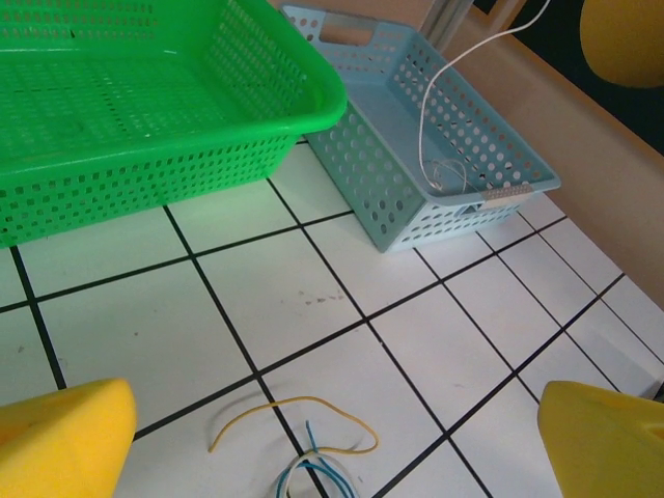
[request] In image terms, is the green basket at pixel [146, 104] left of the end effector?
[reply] Yes
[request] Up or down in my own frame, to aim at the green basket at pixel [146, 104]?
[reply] Up, in the camera frame.
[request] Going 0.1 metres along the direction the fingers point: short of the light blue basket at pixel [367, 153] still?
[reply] Yes
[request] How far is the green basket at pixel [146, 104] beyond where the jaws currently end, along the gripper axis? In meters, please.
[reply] 0.325 metres ahead.
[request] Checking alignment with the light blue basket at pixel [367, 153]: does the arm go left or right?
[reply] The answer is right.
